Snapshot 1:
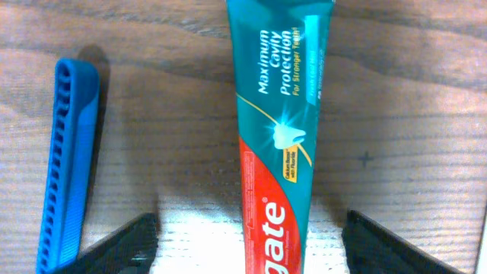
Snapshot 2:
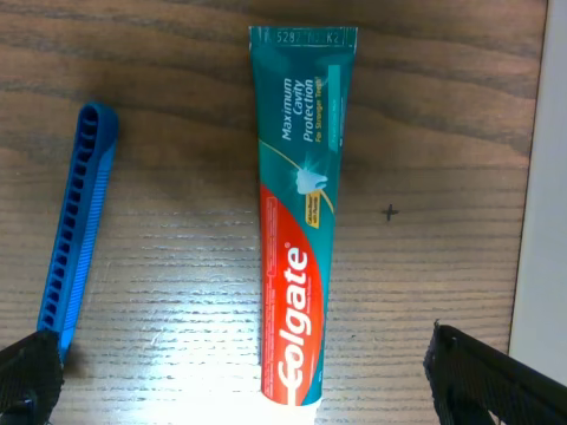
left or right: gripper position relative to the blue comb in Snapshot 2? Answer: right
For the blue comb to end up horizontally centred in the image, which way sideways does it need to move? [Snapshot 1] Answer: right
